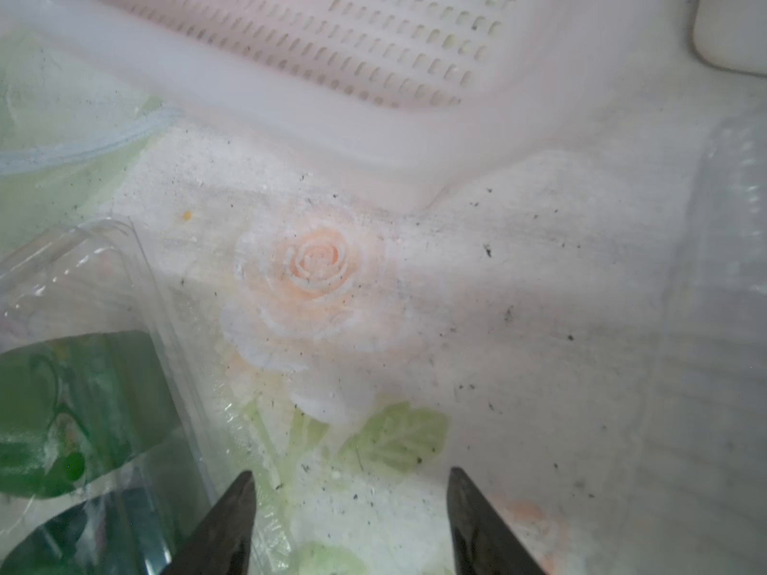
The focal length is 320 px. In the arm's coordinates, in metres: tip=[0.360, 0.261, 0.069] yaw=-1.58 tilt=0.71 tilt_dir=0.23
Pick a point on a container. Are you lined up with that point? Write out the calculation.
Container: at (400, 94)
Where the gripper would land if lowered vertically: (375, 443)
Gap right in the picture ≈ 0.016 m
Gap up in the picture ≈ 0.175 m
Picture right, in the arm's axes = (cos(yaw), sin(yaw)) = (cos(-1.58), sin(-1.58)) = (-0.009, -1.000)
Picture up, in the arm's axes = (-sin(yaw), cos(yaw)) = (1.000, -0.009)
Move = gap right × picture right + gap up × picture up = 0.016 × (-0.009, -1.000) + 0.175 × (1.000, -0.009) = (0.175, -0.018) m
Target = tip + move = (0.360, 0.261) + (0.175, -0.018) = (0.535, 0.243) m
Distance to move = √(0.175² + (-0.018)²) = 0.176 m
Lined up (within 0.02 m)? 0.176 ≥ 0.02, so no
